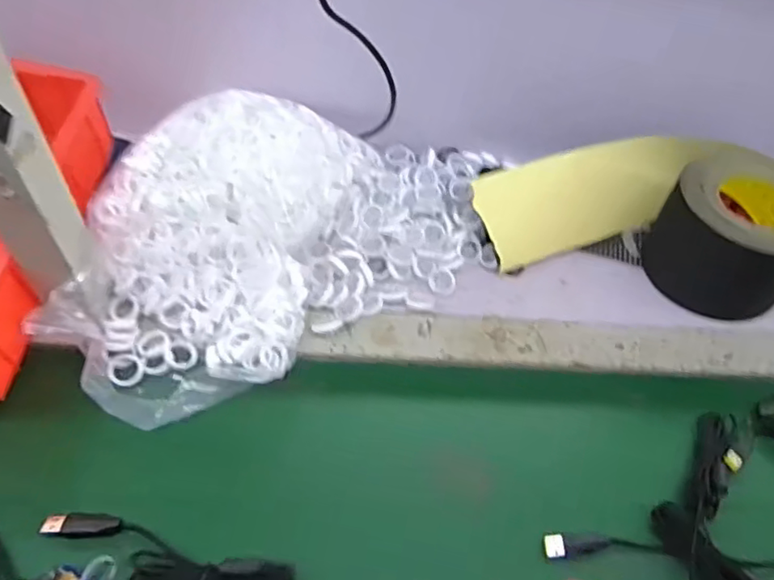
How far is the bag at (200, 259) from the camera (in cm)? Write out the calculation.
Opposite edges: (290, 101), (119, 417)
Real span ~ 31.5 cm
Span in pixels = sqrt((290 - 119)**2 + (417 - 101)**2) = 359 px
Focal length ~ 590 px
Depth = focal length * real span / span in pixels = 590 * 31.5 / 359 = 51.8 cm
